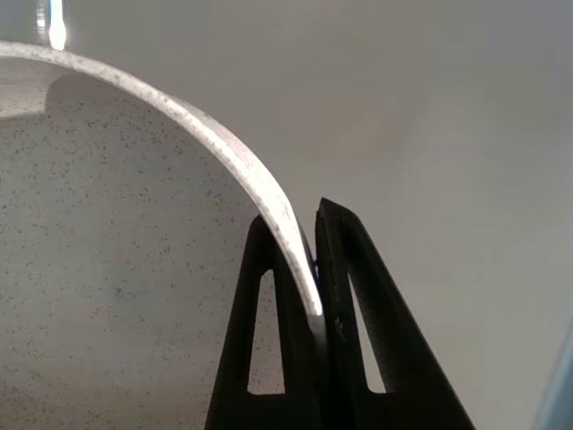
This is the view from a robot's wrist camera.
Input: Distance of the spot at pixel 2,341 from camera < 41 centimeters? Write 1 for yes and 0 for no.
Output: 1
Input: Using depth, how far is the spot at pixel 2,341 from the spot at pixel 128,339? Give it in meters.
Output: The segment joining the spot at pixel 2,341 and the spot at pixel 128,339 has a length of 0.040 meters.
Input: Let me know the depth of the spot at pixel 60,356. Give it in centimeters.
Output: Seen from the camera, the spot at pixel 60,356 lies at a depth of 17.2 centimeters.
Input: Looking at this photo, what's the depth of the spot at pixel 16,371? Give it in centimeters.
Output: The camera sees the spot at pixel 16,371 at a depth of 17.1 centimeters.
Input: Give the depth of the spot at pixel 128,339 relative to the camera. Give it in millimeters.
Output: The spot at pixel 128,339 sits 171 millimeters from the camera.
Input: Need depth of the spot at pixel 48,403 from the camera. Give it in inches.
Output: The camera sees the spot at pixel 48,403 at a depth of 6.7 inches.
